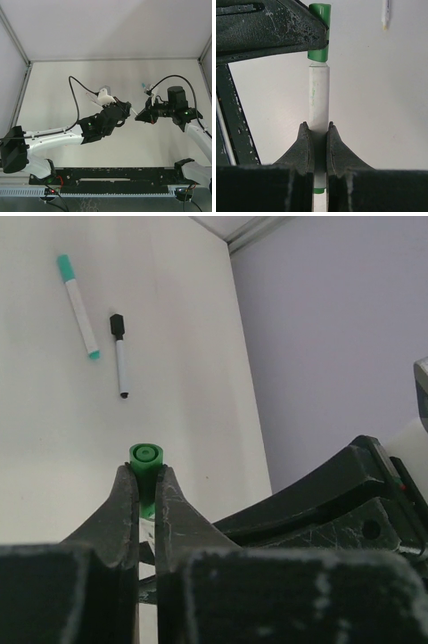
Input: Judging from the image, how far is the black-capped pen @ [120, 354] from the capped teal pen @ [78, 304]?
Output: 7.3 centimeters
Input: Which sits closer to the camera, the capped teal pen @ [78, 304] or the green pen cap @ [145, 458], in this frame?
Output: the green pen cap
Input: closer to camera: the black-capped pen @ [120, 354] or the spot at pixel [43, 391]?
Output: the spot at pixel [43, 391]
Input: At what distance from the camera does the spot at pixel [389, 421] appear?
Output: 62.4 centimeters
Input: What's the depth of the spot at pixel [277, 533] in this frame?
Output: 19.1 centimeters
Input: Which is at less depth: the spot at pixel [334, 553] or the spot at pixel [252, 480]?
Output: the spot at pixel [334, 553]
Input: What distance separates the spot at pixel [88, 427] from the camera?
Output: 39.3 centimeters
